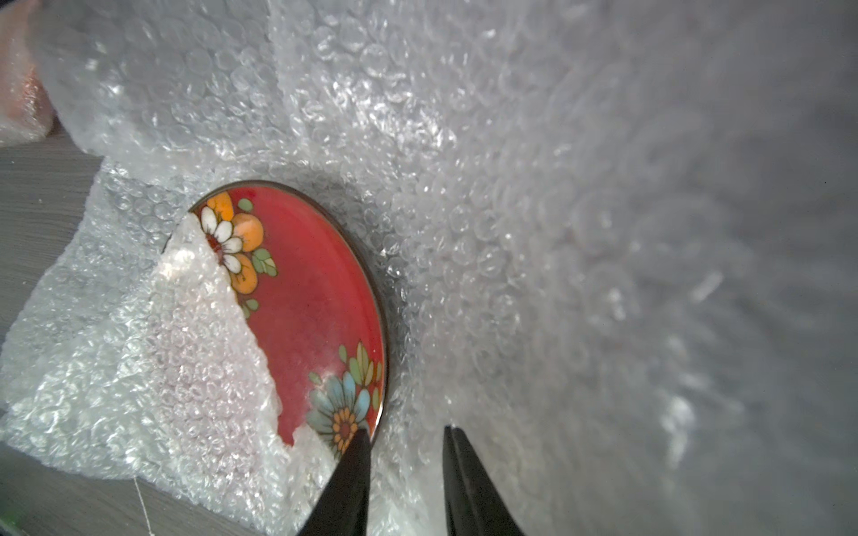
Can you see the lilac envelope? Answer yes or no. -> No
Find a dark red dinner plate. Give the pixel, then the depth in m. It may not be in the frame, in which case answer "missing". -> (306, 297), 0.15 m
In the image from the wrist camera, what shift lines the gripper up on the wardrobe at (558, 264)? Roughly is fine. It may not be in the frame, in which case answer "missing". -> missing
